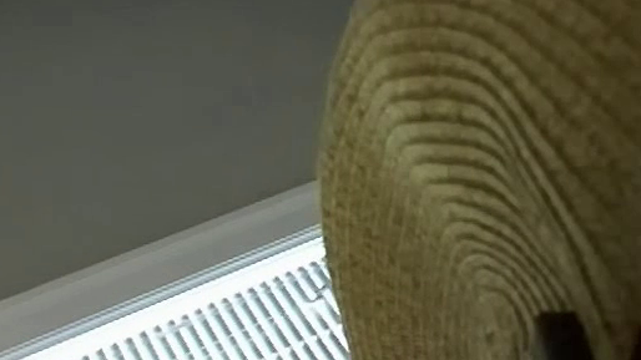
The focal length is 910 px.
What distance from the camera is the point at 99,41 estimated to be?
1.76 meters

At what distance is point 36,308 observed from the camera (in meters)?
1.26

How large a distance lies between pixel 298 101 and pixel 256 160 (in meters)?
0.16

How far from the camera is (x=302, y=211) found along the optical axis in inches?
53.24

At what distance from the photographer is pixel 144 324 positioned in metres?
1.25

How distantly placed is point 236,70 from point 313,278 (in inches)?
21.04

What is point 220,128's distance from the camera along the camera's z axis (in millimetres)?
1564

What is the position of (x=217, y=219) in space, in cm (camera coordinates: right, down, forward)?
(-14.6, 6.0, 134.5)

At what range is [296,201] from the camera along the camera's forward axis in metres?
1.37

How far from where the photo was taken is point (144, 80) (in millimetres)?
1670

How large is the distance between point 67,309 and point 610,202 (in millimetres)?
1180

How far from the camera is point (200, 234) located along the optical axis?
4.357 ft

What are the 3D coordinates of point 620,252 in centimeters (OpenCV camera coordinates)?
(4.9, 1.2, 14.4)

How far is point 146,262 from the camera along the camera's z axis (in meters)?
1.30

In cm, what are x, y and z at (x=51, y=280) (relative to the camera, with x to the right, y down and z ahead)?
(-38.0, 14.7, 134.5)
